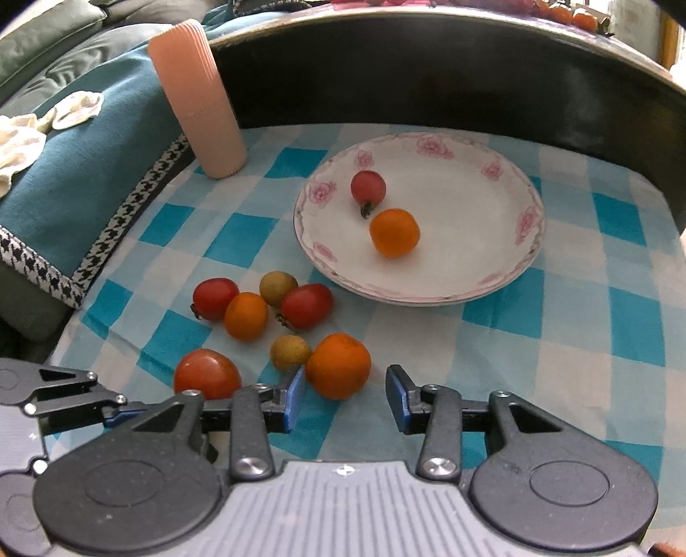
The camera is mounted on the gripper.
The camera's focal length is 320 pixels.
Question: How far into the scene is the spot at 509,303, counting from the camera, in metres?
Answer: 0.190 m

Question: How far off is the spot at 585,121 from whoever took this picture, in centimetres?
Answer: 20.9 cm

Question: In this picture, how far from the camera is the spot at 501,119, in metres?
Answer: 0.258 m

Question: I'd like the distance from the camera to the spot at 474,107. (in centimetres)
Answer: 26.1 cm

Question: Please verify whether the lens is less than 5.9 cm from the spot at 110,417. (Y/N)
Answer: N

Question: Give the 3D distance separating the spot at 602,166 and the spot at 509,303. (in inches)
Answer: 8.5 in

